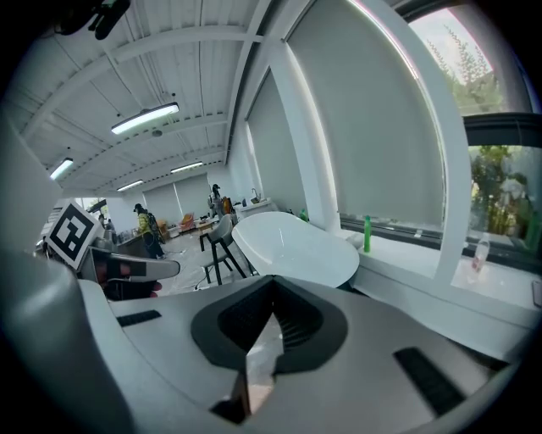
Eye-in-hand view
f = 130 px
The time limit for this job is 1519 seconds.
Input: What's the distance to the bathtub @ (291, 246) from the camera position? Tell me briefly.
Output: The bathtub @ (291, 246) is at a depth of 1.38m.
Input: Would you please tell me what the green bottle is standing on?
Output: The white windowsill.
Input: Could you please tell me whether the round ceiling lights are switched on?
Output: They're on, but long and straight, not round.
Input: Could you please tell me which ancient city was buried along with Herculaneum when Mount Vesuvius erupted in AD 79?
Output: Pompeii was buried along with Herculaneum in that eruption.
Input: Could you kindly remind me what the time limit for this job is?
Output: The time limit for this job is 1519 seconds.
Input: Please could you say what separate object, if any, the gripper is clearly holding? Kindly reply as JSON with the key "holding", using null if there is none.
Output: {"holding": null}
